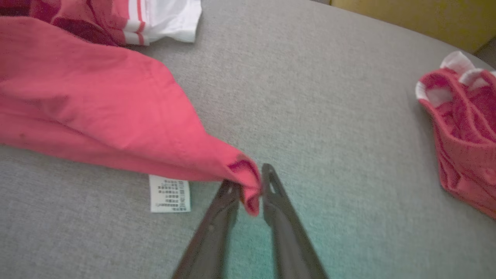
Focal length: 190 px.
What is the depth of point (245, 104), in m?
0.16
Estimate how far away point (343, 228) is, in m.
0.13
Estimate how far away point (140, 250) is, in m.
0.12
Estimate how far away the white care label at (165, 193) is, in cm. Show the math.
True span ≈ 2.6 cm
Endpoints: (150, 193), (190, 193)
Apparent span = 190 - 150 = 40 px
Depth = focal length * true span / apparent span = 190 * 2.6 / 40 = 12.3 cm
